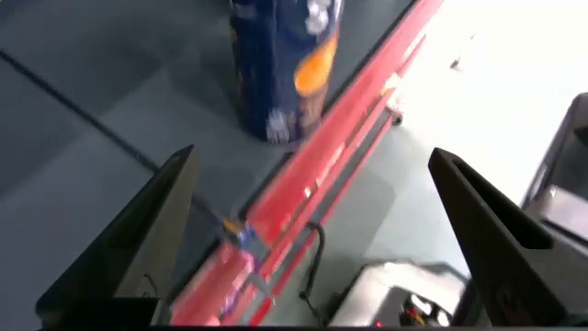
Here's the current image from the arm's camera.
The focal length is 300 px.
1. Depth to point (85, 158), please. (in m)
From the viewpoint of this photo, point (85, 158) is 0.237 metres away.
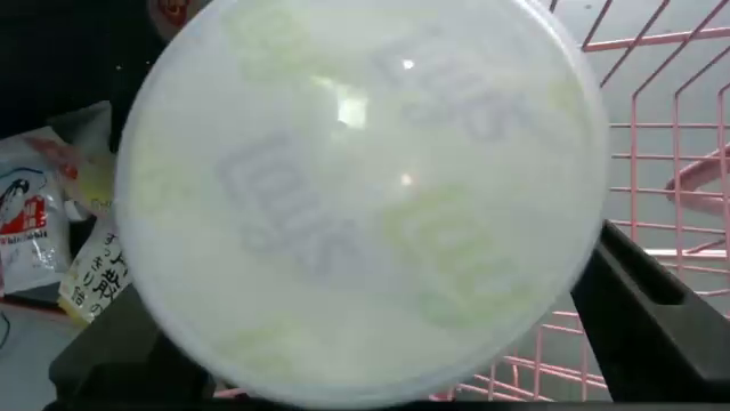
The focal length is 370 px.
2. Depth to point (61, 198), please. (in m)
From the viewpoint of this photo, point (61, 198) is 0.495 metres away.
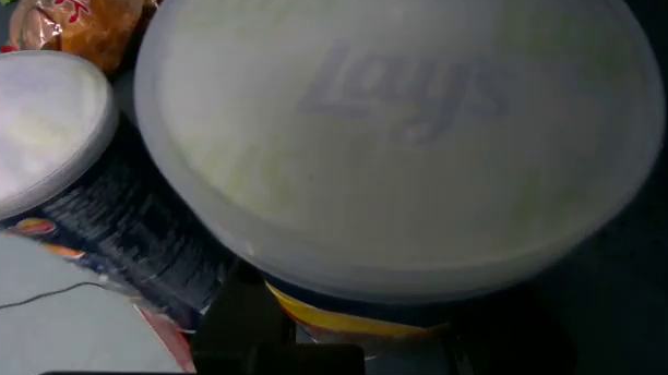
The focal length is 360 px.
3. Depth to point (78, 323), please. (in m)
From the viewpoint of this photo, point (78, 323) is 1.149 metres away.
